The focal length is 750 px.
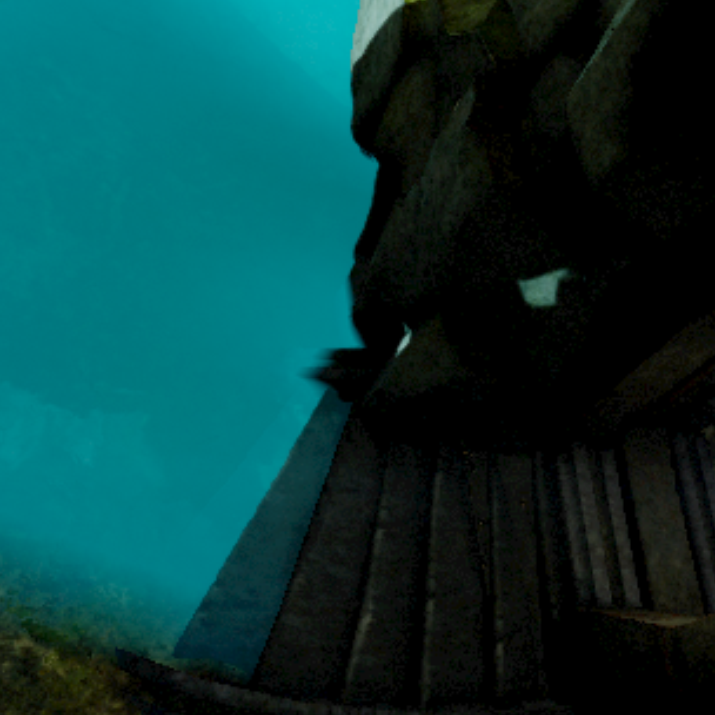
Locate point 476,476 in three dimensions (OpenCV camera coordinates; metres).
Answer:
(1.23, 1.24, 7.59)

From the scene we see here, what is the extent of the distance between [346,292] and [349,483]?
2737 millimetres

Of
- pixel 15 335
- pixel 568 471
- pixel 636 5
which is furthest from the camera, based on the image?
pixel 15 335

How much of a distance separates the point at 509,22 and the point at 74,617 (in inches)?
260

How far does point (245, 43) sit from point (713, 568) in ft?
31.8

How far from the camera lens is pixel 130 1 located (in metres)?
11.5

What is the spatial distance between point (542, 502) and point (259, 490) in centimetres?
305

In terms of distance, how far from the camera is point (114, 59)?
1092 centimetres

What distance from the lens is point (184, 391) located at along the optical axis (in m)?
9.00

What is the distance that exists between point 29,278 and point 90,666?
4.31m

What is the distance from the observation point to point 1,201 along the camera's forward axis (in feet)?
31.0

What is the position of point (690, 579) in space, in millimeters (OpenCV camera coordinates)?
(3252, 2174, 6704)

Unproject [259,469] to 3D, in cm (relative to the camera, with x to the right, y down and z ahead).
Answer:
(-100, 126, 844)

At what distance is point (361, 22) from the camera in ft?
34.9

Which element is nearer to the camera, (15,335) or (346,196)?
(15,335)

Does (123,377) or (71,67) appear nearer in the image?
(123,377)

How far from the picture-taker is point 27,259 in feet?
30.2

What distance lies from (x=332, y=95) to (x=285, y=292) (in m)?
3.69

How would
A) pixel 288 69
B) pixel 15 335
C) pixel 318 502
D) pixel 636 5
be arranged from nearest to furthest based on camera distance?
pixel 636 5, pixel 318 502, pixel 15 335, pixel 288 69

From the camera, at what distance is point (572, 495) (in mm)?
6997

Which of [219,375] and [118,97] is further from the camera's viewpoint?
[118,97]

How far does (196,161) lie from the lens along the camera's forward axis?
1072 centimetres

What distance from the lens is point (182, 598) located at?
747cm
